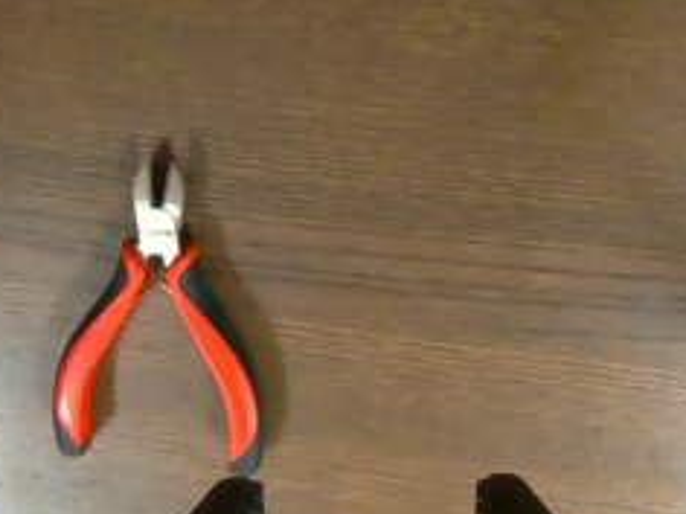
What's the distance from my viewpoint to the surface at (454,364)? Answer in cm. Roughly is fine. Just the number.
31
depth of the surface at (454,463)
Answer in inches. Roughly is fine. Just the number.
13
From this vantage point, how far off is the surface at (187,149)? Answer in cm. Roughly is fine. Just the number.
29
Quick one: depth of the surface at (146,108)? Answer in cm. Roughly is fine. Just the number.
29
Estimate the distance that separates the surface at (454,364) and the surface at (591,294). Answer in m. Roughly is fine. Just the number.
0.05
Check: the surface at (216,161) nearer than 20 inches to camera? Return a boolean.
true
